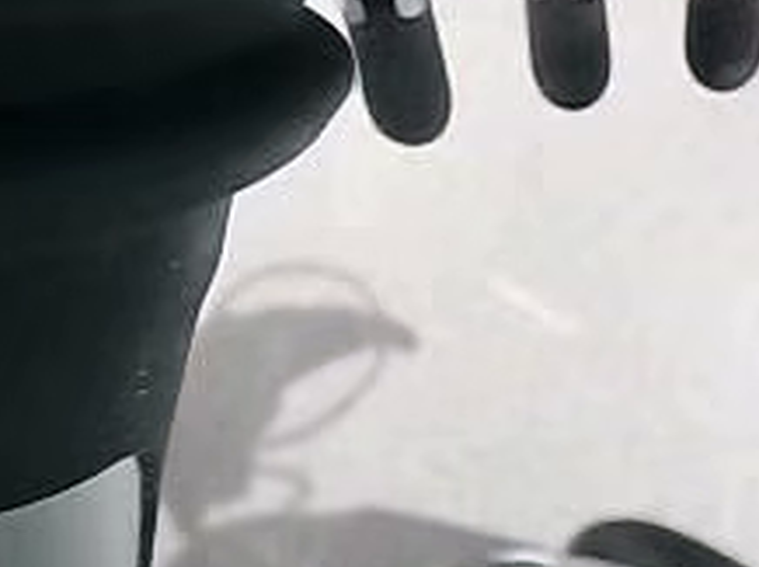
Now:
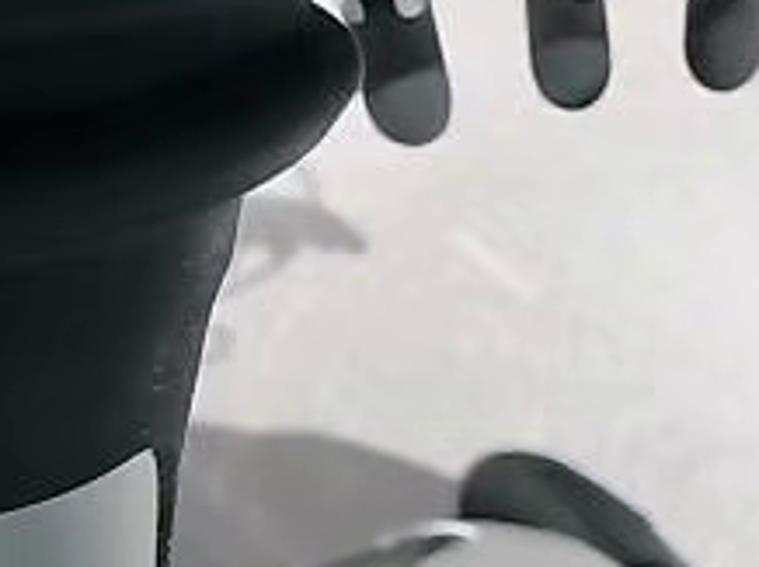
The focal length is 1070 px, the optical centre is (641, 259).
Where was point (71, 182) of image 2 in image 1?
on the gripper
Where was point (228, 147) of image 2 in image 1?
on the gripper
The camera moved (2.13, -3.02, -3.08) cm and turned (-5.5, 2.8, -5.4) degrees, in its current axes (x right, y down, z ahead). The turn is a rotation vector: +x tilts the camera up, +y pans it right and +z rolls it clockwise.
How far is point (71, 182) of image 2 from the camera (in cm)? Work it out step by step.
In image 1: it moves with the camera, so can't triangulate
Estimated depth ≈ 5.8 cm
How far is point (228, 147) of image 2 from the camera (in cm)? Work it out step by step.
In image 1: it moves with the camera, so can't triangulate
Estimated depth ≈ 6.5 cm
